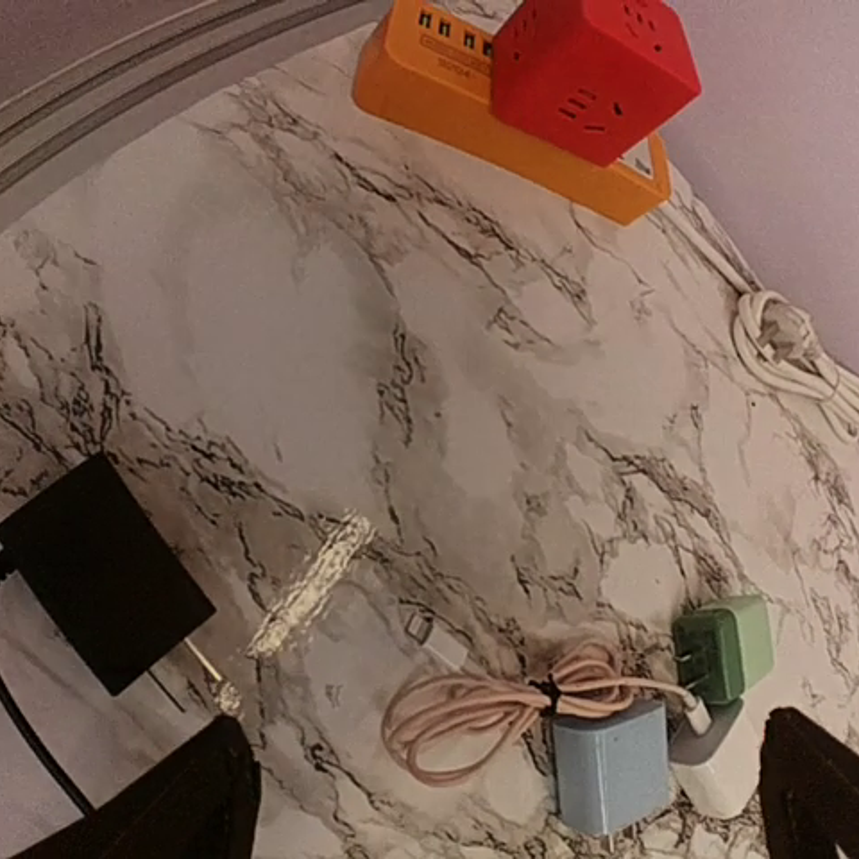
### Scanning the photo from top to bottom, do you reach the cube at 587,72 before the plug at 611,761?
Yes.

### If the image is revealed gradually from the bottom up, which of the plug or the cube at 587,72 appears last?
The cube.

